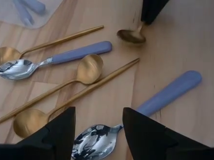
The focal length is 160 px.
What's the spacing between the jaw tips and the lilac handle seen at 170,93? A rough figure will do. 4 inches
